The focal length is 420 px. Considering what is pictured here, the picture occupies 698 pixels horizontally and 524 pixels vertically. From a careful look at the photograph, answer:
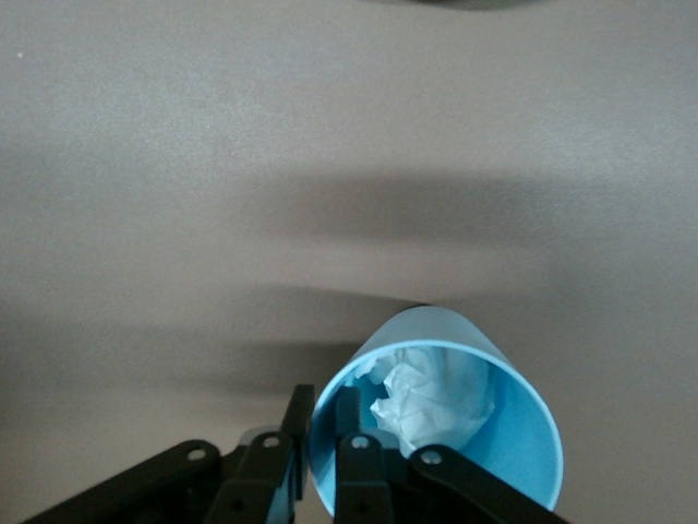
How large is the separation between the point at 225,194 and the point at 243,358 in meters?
0.079

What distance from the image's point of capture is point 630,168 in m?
0.192

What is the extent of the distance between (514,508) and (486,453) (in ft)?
0.298

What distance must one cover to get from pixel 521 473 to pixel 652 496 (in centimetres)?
14.1

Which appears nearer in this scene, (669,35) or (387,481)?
(387,481)

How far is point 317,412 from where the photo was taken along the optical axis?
0.452 ft

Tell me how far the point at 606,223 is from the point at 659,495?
15.9 centimetres

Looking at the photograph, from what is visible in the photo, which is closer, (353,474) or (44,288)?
(353,474)

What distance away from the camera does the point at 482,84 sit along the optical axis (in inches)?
7.14

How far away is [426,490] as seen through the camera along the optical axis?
106 mm

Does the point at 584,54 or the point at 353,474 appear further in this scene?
the point at 584,54

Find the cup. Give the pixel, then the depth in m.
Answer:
(514, 437), 0.166 m

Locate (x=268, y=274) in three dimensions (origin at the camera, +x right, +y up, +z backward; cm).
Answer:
(-3.9, -0.4, -19.7)

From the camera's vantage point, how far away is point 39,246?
0.624 ft

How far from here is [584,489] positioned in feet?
0.755

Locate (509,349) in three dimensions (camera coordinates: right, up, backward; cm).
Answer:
(7.8, -4.1, -21.0)

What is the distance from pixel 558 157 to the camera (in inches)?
7.46

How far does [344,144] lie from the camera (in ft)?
0.607
